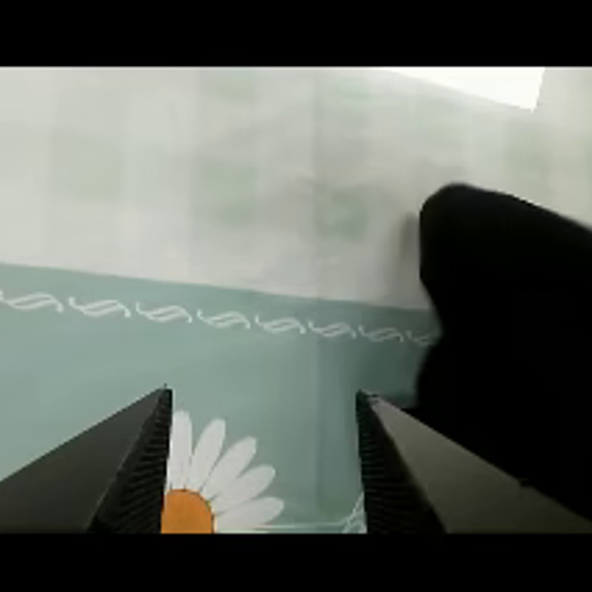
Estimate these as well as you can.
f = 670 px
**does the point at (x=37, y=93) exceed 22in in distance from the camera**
Nope

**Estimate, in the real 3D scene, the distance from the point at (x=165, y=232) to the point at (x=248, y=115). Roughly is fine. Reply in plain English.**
The real-world distance between the point at (x=165, y=232) and the point at (x=248, y=115) is approximately 4in.

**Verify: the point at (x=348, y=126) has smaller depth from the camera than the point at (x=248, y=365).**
Nope

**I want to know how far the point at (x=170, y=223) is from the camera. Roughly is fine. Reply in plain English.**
Looking through the camera, the point at (x=170, y=223) is about 15in away.

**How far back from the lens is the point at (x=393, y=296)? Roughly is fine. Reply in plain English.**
As far as I can tell, the point at (x=393, y=296) is 17in from the camera.

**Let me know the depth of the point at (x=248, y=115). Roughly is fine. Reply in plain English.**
The point at (x=248, y=115) lies at roughly 16in from the camera.

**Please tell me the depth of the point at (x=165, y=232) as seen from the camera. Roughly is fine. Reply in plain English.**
The point at (x=165, y=232) appears at a camera distance of 15in.

